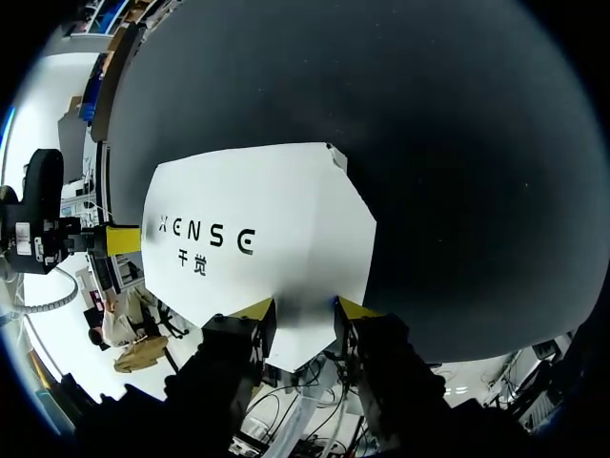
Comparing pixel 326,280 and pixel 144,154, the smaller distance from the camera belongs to pixel 326,280.
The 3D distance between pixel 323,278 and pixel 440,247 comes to 3.4 inches.
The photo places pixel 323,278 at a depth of 4.2 inches.
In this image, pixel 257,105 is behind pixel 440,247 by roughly 1.3 inches.
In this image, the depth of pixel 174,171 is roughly 6.2 inches.
